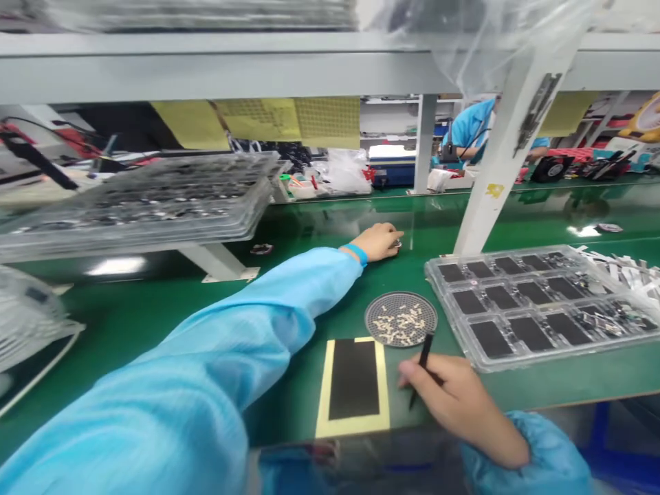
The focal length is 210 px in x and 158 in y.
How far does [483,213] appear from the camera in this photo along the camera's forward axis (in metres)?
0.294

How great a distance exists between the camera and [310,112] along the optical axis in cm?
56.9

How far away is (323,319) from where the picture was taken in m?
0.371

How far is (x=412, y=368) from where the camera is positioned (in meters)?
0.210

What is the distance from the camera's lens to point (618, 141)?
23.07 inches

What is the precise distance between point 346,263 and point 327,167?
0.662 m

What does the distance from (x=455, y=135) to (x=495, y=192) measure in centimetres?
67.7

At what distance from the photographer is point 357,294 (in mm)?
395

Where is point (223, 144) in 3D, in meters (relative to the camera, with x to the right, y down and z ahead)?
(-0.272, -0.367, 0.677)

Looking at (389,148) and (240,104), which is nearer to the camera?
(240,104)

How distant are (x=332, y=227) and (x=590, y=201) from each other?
1.211 m

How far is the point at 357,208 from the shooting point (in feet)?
2.907

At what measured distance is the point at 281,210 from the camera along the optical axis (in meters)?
0.828

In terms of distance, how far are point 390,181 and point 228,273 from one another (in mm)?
621

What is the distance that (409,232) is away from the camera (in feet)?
3.020

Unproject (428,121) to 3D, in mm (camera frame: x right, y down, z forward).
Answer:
(265, -466, 537)

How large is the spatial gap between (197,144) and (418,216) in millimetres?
734

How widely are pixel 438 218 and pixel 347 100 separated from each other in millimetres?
576

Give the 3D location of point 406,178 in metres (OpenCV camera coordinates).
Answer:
(0.271, -0.336, 0.729)
